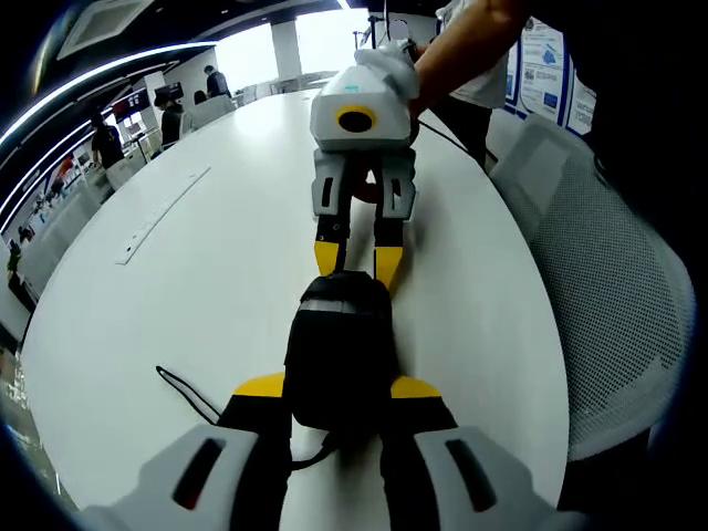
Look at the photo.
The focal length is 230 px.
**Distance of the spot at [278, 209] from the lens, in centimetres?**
28.9 centimetres

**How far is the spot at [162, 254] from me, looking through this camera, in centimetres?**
25.3 centimetres

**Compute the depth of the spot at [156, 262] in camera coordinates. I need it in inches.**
9.6 inches

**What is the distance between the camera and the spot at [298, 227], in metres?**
0.261 metres

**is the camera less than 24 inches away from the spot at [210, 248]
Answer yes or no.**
yes

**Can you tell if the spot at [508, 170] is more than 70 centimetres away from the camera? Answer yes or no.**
no

